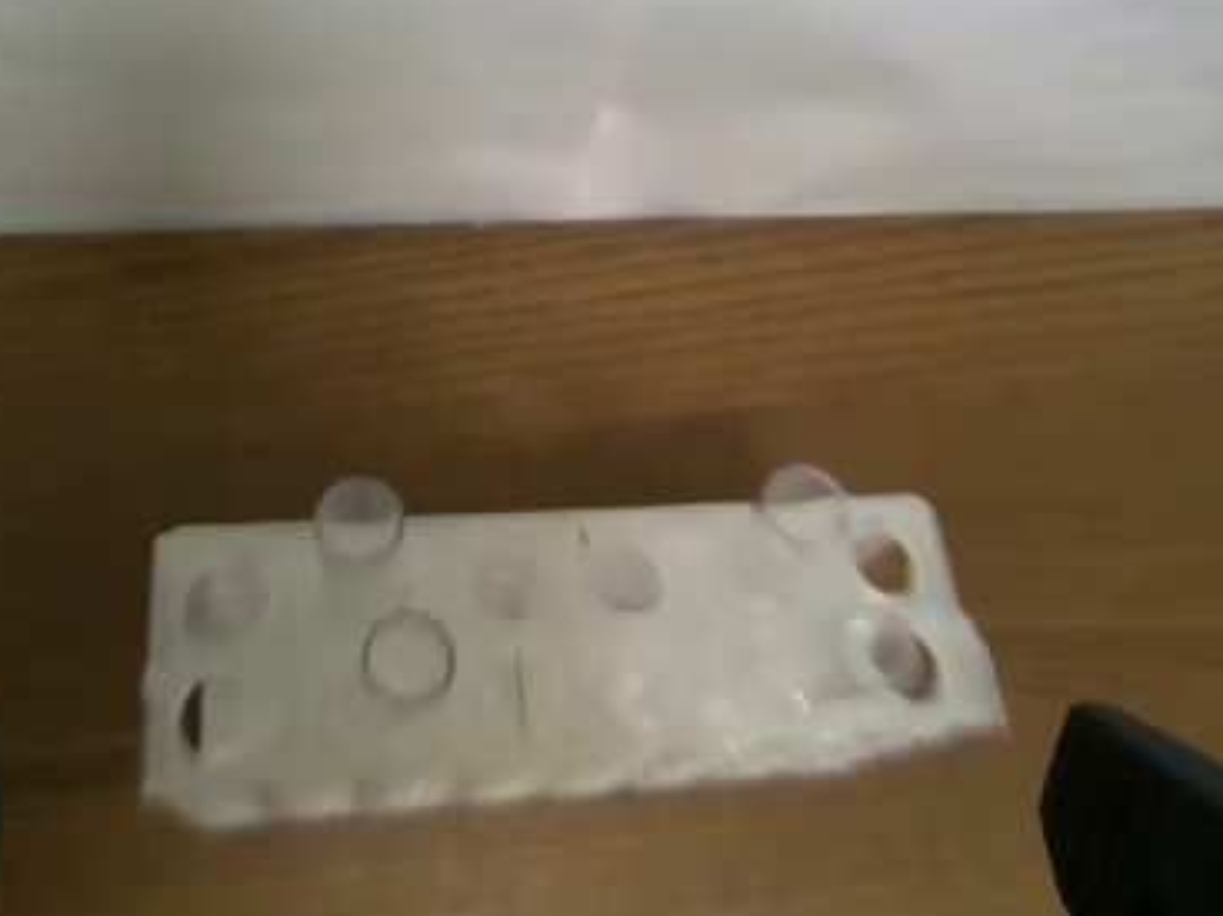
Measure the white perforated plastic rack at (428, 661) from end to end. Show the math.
Physical span ≈ 18.2 cm
Endpoints: (151, 665), (954, 595)
Span in the image = √((954 - 151)² + (665 - 595)²) = 806 px
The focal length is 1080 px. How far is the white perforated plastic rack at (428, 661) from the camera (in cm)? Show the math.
Distance = focal length × physical span / span in the image = 1080 × 18.2 / 806 = 24.4 cm
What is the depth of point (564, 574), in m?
0.242
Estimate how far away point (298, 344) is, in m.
0.357
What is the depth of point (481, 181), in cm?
36.9
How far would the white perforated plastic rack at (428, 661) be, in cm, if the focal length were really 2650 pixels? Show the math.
Distance = focal length × physical span / span in the image = 2650 × 18.2 / 806 = 59.8 cm
